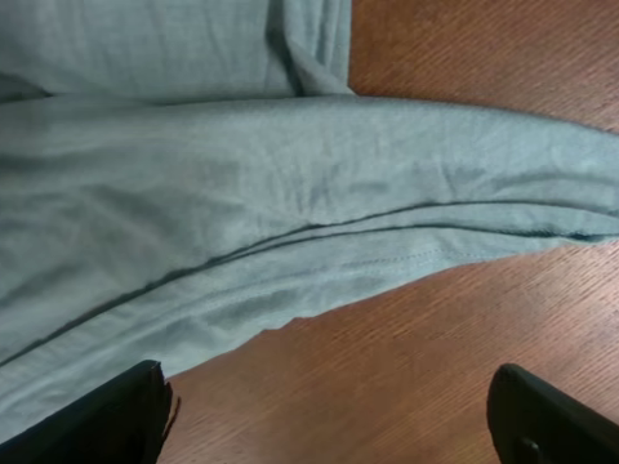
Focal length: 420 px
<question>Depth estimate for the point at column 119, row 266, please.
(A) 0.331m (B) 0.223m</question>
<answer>B</answer>
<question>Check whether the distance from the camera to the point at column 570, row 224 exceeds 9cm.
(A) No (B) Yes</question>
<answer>B</answer>
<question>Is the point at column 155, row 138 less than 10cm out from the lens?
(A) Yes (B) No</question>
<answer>B</answer>
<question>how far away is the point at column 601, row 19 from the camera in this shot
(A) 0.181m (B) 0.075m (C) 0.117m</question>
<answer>A</answer>
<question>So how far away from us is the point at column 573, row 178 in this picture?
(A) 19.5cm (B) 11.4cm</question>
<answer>A</answer>
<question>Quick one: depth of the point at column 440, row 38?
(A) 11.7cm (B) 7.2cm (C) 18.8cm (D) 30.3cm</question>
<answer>C</answer>
